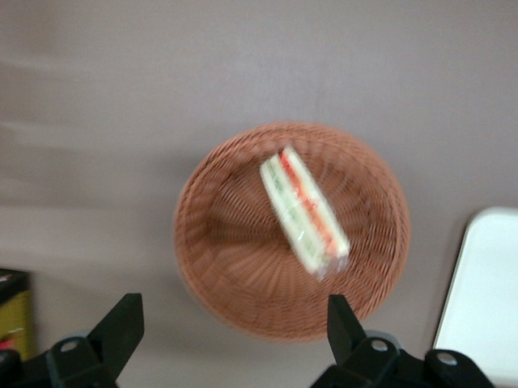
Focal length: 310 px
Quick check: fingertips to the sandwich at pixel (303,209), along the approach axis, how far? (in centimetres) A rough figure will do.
18 cm
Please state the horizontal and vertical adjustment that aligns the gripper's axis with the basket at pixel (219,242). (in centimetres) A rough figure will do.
Left by 4 cm / down by 6 cm
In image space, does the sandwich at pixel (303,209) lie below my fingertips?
No
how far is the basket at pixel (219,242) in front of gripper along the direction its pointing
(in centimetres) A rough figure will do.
27 cm
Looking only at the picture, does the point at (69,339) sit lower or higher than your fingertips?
Lower
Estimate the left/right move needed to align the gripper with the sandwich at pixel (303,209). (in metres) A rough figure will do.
Right by 0.06 m
